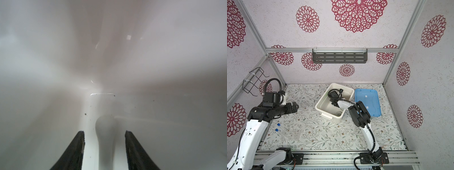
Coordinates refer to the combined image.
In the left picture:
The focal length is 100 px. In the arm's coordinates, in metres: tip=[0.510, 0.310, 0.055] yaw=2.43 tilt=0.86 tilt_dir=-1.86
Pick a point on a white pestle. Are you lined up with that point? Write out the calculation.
White pestle: at (106, 141)
Where the gripper would land if it went straight down: (114, 131)
Offset right in the picture: about -0.011 m
Offset up in the picture: about -0.011 m
Picture right, in the arm's axes = (cos(yaw), sin(yaw)) = (cos(2.43), sin(2.43)) = (-0.757, 0.653)
Picture up, in the arm's axes = (-sin(yaw), cos(yaw)) = (-0.653, -0.757)
Move = offset right * picture right + offset up * picture up = -0.011 * (-0.757, 0.653) + (-0.011) * (-0.653, -0.757) = (0.016, 0.001) m
New position = tip + move = (0.510, 0.310) + (0.016, 0.001) = (0.526, 0.311) m
Length of the move = sqrt(0.016^2 + 0.001^2) = 0.016 m
Lined up (within 0.02 m)? 0.016 < 0.02, so yes
